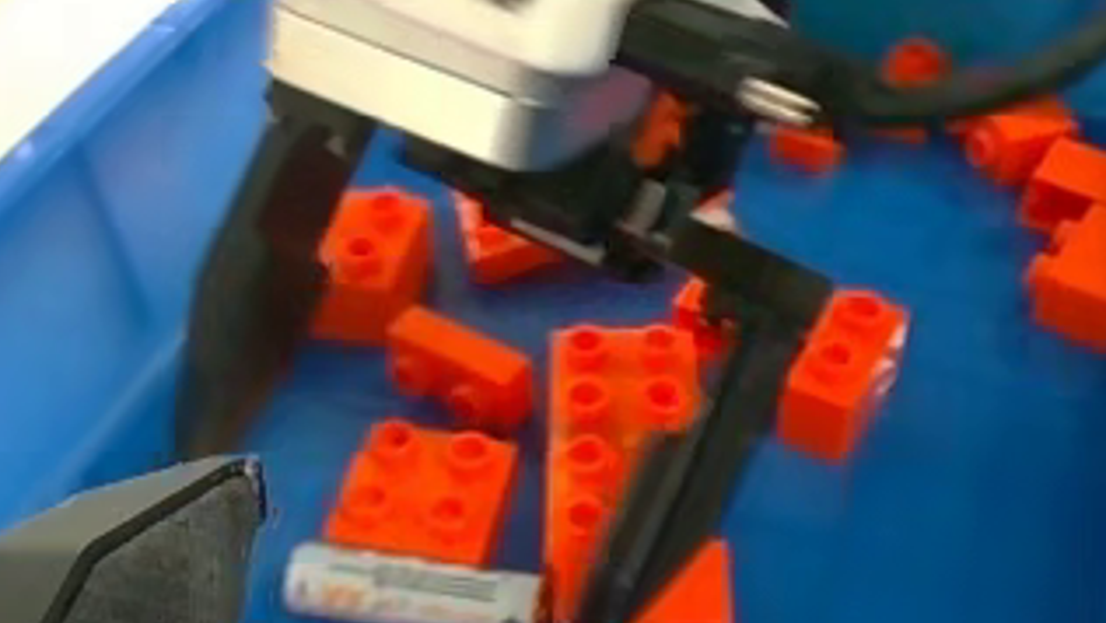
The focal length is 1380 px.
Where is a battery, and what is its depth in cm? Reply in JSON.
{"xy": [348, 586], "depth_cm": 24.8}
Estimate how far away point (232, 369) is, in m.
0.258
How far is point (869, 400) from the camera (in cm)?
27.6
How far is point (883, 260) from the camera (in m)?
0.316
